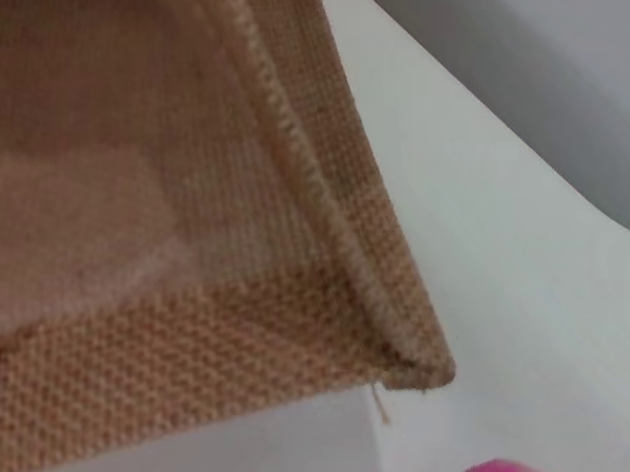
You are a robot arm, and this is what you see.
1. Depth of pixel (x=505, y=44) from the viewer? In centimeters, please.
33.1 cm
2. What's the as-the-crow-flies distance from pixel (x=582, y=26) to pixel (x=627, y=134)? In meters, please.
0.042 m
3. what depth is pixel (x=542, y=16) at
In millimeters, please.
314 mm
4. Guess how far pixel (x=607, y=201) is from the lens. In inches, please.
13.0 in
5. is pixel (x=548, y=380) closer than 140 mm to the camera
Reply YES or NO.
NO
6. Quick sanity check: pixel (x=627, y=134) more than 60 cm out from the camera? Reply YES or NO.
NO
